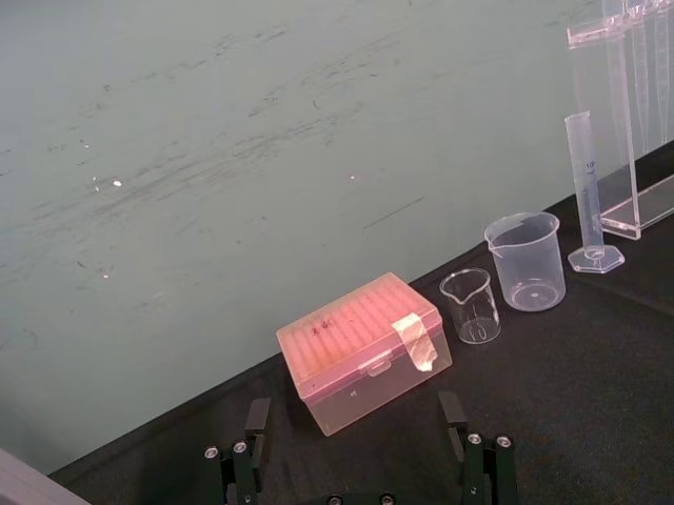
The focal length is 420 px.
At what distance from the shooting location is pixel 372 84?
62.4 cm

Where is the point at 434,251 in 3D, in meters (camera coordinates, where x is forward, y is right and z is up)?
(0.745, 0.167, 0.001)

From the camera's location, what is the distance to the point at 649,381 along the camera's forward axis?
238 millimetres

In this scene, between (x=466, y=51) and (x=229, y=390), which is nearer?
(x=229, y=390)

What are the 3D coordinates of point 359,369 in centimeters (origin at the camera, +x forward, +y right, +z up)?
(31.3, 1.4, -8.8)

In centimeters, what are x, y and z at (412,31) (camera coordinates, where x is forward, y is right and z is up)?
(61.6, 10.6, 33.0)

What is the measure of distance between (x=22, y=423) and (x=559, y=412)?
2.489ft

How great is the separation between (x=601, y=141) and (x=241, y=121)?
0.445m

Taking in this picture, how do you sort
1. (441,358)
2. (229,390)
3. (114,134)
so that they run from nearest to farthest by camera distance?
(441,358)
(229,390)
(114,134)

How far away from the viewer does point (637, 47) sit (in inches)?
11.79

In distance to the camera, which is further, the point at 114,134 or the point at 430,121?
the point at 430,121

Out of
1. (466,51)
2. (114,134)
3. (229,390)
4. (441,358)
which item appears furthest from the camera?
(466,51)

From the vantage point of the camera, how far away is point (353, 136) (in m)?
0.639

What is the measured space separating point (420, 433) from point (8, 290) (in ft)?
1.965

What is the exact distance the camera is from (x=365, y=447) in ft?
0.981

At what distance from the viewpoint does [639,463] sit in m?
0.204

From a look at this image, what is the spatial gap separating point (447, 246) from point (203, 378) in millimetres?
477

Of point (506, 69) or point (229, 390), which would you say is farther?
point (506, 69)

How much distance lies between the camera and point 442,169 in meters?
0.701

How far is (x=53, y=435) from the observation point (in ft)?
2.176

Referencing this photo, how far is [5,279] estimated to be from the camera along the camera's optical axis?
1.881 feet

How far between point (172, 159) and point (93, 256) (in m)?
0.180

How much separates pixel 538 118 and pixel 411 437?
64.0 centimetres
